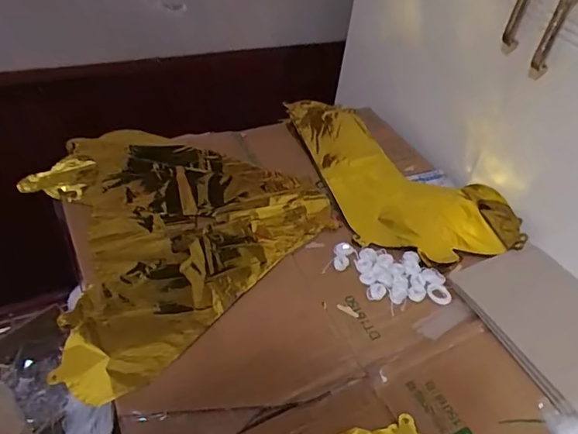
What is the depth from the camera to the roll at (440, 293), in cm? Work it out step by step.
Edge pixels: (427, 294), (451, 294)
Real span across the line of sight ≈ 2.9 cm
Span in pixels = 451 - 427 = 24 px
Focal length ≈ 480 px
Depth = focal length * real span / span in pixels = 480 * 2.9 / 24 = 58.0 cm
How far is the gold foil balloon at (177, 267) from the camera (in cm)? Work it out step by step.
Edge pixels: (49, 381), (296, 177)
Real span across the line of sight ≈ 43.4 cm
Span in pixels = sqrt((296 - 49)^2 + (381 - 177)^2) = 320 px
Depth = focal length * real span / span in pixels = 480 * 43.4 / 320 = 65.1 cm
